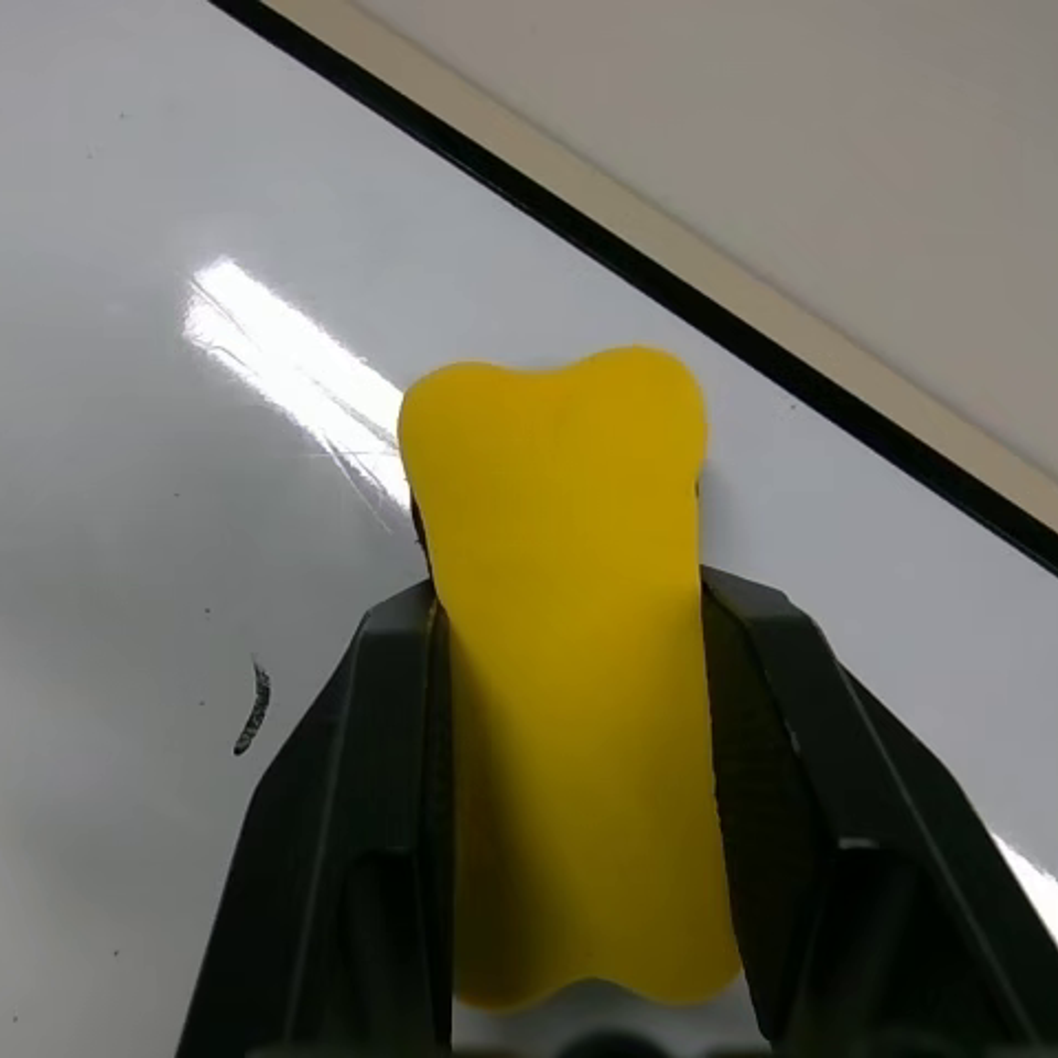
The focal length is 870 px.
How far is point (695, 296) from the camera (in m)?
0.125
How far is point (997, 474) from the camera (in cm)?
12.0
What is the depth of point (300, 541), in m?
0.122
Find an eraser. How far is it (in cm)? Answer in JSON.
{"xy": [574, 662], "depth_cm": 8.9}
